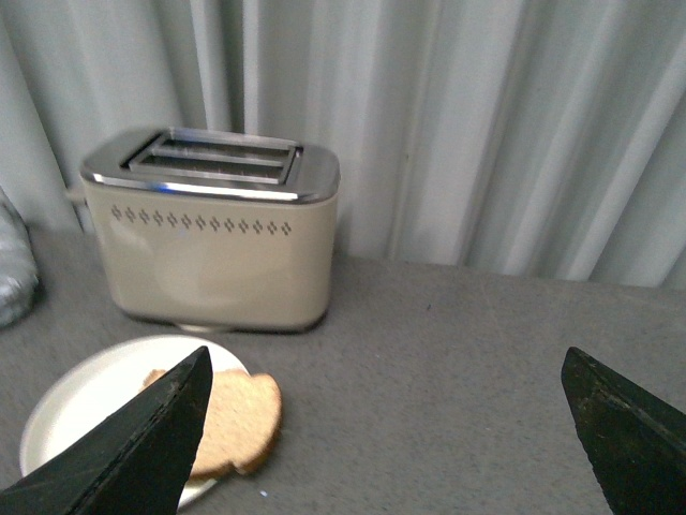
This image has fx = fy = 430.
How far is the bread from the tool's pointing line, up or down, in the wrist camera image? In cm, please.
23 cm down.
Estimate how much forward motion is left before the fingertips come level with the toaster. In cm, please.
29 cm.
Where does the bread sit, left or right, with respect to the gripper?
Left.
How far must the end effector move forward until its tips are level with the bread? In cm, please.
18 cm.
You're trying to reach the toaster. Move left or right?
Left.
